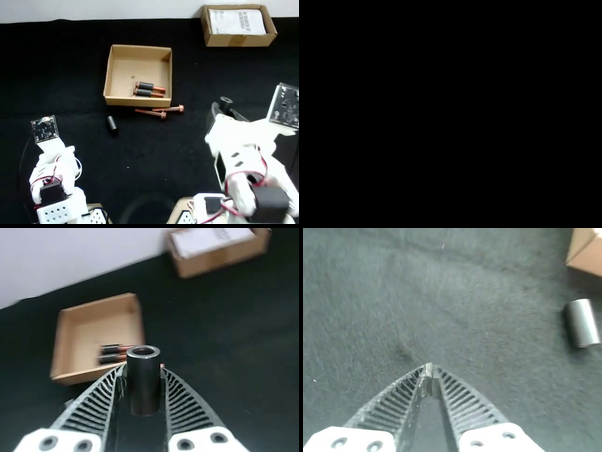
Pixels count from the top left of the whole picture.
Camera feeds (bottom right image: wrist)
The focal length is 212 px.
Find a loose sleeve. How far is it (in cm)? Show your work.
Pixel: (583, 322)
Edges: (574, 300), (586, 346)
Span in the image = √((586 − 574)² + (346 − 300)²) = 48 px
True span ≈ 3.5 cm
Distance from the camera = focal length × true span / span in the image = 212 × 3.5 / 48 = 15.5 cm
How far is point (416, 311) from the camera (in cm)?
15.9
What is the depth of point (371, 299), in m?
0.158
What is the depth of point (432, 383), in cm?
11.6
